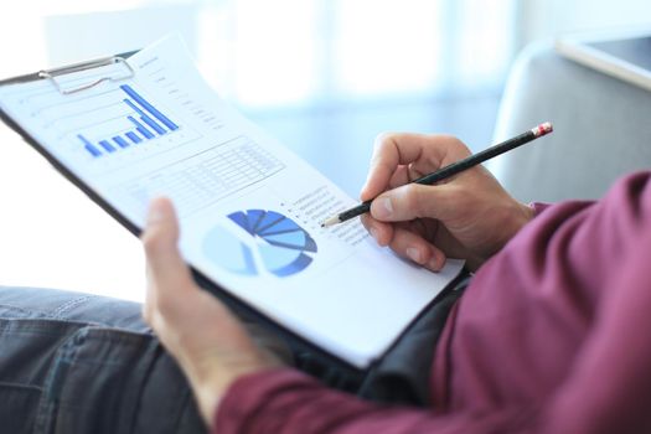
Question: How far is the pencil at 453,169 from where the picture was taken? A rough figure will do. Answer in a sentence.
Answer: The depth is 0.85 m.

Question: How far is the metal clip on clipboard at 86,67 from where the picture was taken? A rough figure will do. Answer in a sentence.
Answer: The depth is 0.81 m.

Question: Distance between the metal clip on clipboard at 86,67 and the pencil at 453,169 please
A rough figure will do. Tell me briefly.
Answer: Looks like 0.27 m.

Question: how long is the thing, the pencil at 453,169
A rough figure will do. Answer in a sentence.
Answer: I make the pencil at 453,169 about 0.18 m.

